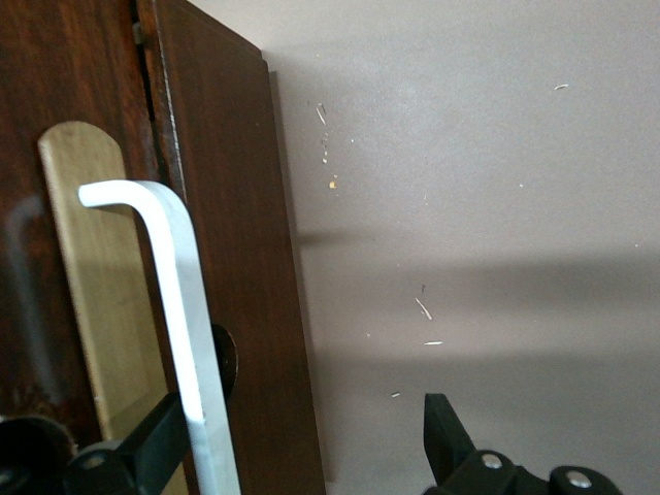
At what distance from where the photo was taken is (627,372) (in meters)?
0.23

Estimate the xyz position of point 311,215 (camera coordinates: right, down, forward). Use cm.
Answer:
(-1.4, -2.5, 27.0)

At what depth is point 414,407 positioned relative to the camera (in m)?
0.27

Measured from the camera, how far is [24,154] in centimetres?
11.6

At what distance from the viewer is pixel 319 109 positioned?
256 mm

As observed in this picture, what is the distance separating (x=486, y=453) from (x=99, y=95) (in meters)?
0.17

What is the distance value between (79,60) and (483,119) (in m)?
0.20

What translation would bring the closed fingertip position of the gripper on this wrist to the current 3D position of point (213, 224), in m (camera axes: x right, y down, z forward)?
(-0.044, -0.075, 0.018)

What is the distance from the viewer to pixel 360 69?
0.24 metres

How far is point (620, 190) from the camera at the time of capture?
21.3 cm

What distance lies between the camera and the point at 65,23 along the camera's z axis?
0.13 metres

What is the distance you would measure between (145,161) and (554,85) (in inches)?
8.19

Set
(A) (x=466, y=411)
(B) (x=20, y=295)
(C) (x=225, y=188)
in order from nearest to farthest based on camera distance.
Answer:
1. (B) (x=20, y=295)
2. (C) (x=225, y=188)
3. (A) (x=466, y=411)

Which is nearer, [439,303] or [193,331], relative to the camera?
[193,331]

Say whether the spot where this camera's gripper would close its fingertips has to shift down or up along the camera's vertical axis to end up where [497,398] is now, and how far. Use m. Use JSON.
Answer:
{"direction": "down", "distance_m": 0.031}

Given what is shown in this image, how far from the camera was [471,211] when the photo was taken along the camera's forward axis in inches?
9.38

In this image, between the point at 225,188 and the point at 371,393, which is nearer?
the point at 225,188

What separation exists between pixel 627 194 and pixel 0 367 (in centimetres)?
27.7

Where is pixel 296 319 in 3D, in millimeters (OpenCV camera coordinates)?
(-25, 46, 272)

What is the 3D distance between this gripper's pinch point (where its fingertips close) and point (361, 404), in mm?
132

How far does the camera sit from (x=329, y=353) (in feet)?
0.93

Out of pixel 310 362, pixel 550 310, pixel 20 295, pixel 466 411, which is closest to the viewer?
pixel 20 295

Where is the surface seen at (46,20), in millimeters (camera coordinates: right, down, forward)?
(-90, -73, 124)

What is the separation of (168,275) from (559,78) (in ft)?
0.72

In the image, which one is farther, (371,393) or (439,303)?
(371,393)

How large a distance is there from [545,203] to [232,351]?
0.612 ft

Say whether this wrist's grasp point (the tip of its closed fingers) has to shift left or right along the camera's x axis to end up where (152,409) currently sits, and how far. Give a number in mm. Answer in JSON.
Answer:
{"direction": "left", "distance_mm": 55}
